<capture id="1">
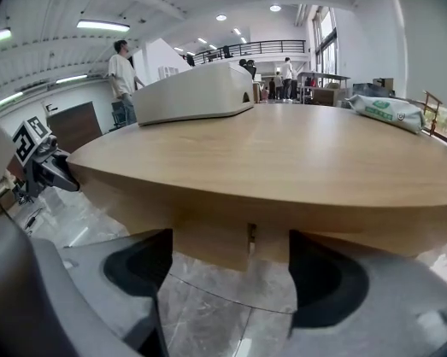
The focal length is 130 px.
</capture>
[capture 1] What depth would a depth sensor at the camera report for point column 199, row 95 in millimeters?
175 millimetres
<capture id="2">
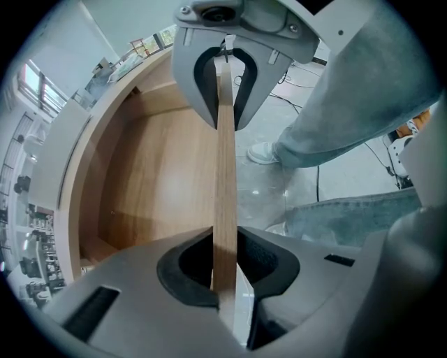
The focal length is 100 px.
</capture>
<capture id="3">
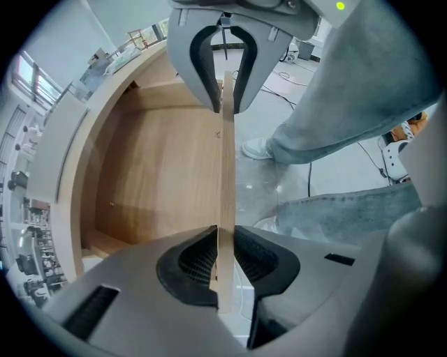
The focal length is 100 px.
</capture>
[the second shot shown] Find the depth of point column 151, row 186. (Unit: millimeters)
152 millimetres
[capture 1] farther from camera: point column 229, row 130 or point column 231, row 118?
point column 231, row 118
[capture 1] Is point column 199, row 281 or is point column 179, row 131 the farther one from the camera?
point column 199, row 281
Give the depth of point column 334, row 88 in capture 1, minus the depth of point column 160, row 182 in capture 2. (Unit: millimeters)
2168 millimetres
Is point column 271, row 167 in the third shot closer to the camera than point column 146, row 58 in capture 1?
yep
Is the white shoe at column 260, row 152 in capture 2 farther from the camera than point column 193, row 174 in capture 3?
yep
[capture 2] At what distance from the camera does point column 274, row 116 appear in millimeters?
572 millimetres
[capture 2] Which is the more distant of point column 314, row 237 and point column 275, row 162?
point column 275, row 162
